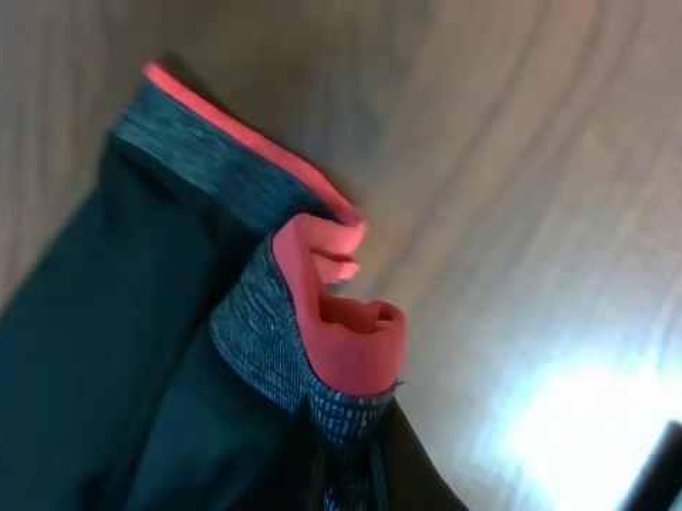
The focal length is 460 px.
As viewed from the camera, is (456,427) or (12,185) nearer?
(456,427)

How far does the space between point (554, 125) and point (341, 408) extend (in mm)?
208

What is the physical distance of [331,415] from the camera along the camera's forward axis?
0.08 meters

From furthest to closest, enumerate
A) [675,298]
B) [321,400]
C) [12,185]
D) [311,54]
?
[12,185], [311,54], [675,298], [321,400]

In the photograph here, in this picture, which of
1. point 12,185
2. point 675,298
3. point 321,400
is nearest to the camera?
point 321,400

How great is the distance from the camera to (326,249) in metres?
0.25

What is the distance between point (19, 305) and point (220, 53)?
218 mm

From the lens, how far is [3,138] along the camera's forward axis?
0.31 metres

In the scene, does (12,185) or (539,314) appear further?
(12,185)

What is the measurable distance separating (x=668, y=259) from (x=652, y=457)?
0.336 ft

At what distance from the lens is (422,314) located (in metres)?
0.25

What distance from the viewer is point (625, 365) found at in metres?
0.23

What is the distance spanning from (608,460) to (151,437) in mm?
262

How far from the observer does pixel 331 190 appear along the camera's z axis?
0.842 ft

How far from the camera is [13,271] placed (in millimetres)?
314

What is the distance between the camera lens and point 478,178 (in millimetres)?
241

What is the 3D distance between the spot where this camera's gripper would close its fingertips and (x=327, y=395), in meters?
0.02

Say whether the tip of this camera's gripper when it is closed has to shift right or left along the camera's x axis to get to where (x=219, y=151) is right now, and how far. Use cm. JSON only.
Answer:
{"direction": "left", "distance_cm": 7.3}

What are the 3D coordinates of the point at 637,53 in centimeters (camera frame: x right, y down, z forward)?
(14.5, -9.9, 22.0)

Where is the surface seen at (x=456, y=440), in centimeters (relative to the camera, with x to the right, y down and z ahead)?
(6.4, 10.3, 25.3)

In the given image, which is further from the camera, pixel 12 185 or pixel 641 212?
pixel 12 185

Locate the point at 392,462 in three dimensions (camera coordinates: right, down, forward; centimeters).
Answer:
(0.8, 3.0, 6.6)

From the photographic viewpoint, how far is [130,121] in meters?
0.28

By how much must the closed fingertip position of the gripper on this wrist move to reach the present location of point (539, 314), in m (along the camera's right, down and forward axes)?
(0.102, -0.004, 0.144)

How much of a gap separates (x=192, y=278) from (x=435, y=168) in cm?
15.7

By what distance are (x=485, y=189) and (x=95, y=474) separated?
307 mm

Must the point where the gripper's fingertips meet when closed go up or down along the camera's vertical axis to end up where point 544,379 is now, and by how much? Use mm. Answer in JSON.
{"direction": "down", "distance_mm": 31}
